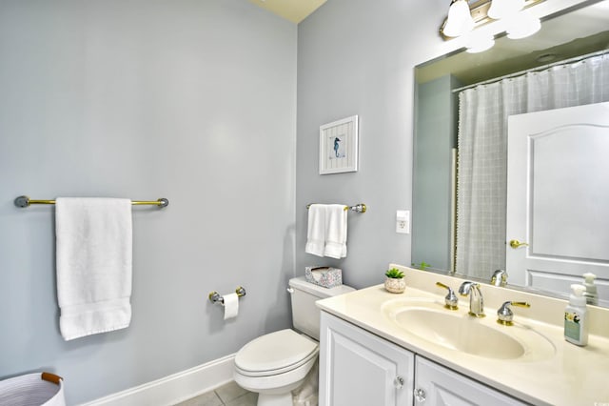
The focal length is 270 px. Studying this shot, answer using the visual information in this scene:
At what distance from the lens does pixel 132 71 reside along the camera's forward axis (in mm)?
1494

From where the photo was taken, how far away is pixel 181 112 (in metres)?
1.65

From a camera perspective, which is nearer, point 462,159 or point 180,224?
point 462,159

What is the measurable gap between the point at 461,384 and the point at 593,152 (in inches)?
34.1

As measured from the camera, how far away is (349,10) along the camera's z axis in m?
1.74

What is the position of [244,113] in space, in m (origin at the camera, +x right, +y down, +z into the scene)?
(-0.43, -0.63, 1.90)

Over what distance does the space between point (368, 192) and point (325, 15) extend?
1.33m

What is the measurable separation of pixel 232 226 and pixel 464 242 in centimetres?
139

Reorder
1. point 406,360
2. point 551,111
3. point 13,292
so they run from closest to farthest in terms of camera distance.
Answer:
point 406,360 < point 551,111 < point 13,292

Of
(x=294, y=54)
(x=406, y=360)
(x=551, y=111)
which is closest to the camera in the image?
(x=406, y=360)

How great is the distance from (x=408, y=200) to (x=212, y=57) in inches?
60.6

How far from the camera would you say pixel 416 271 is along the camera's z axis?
52.8 inches

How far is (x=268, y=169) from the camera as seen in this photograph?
80.0 inches

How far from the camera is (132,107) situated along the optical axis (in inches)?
58.9

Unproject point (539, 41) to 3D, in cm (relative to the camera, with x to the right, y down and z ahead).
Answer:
(89, -61, 101)

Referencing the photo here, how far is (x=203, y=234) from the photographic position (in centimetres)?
174

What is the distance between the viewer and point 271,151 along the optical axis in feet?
6.71

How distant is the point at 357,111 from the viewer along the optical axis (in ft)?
5.53

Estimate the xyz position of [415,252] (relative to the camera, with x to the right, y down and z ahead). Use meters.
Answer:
(0.58, 0.25, 1.39)

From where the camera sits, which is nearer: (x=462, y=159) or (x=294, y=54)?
(x=462, y=159)

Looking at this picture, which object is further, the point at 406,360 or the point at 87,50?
the point at 87,50

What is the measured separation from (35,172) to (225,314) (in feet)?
4.07

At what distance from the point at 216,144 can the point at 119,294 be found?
1.02m
